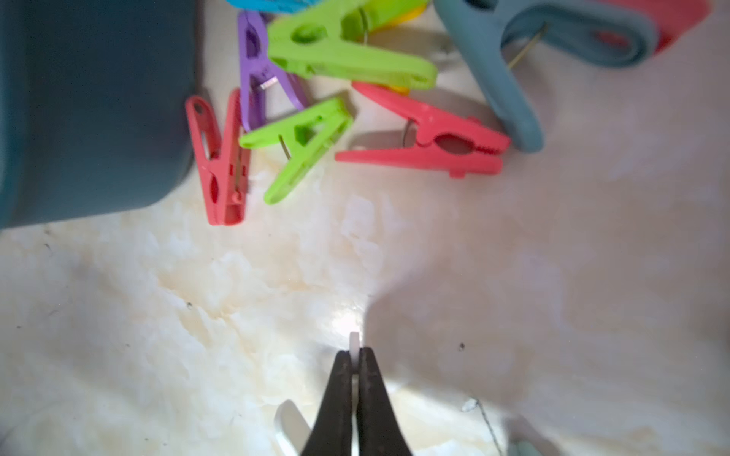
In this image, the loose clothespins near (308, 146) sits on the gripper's left.
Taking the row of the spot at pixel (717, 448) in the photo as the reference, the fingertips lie above it.
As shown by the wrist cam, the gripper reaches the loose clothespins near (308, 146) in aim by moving up.
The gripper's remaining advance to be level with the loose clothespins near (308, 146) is 40 millimeters.
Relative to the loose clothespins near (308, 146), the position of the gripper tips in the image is lower.
